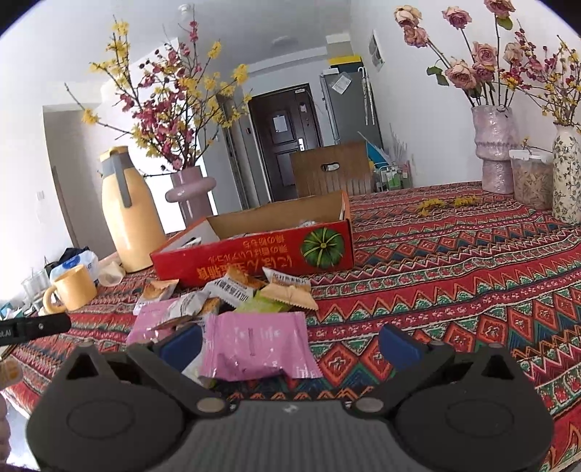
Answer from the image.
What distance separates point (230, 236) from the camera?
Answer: about 61.7 centimeters
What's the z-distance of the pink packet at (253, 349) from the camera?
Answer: about 20.9 centimeters
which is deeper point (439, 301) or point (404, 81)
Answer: point (404, 81)
